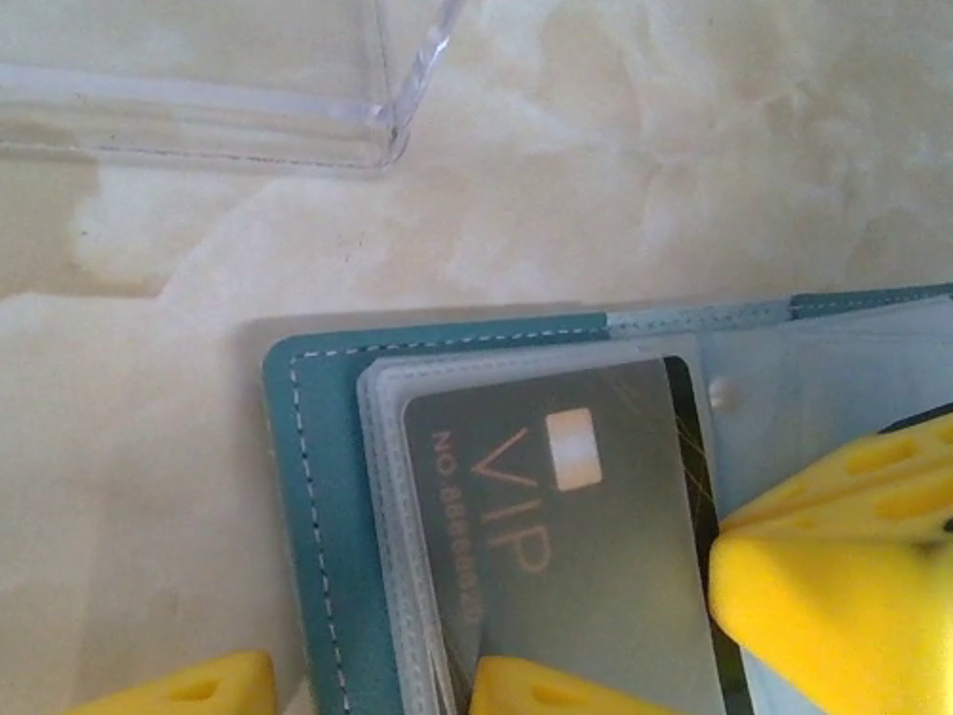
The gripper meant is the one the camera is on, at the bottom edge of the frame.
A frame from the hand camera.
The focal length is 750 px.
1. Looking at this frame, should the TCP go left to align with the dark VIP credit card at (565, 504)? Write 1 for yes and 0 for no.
0
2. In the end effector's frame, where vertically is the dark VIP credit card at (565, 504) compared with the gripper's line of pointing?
up by 1.5 centimetres
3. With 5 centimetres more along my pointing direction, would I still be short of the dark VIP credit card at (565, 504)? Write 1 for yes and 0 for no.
0
